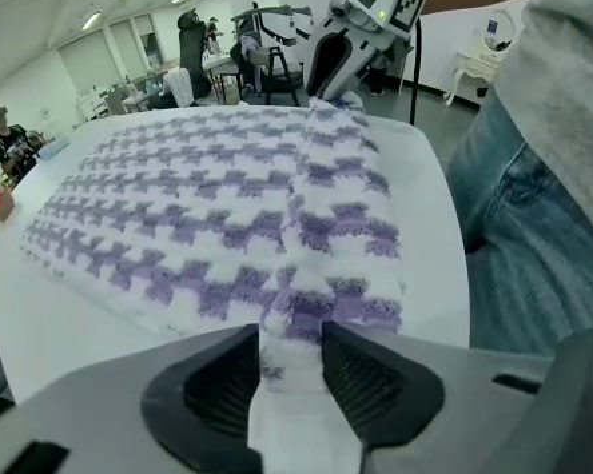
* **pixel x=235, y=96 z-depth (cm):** 227.8
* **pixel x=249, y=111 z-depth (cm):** 30.8
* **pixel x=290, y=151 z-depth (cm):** 23.2
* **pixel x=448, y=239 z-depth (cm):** 16.7
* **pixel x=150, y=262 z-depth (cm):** 15.6
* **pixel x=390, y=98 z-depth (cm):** 225.8
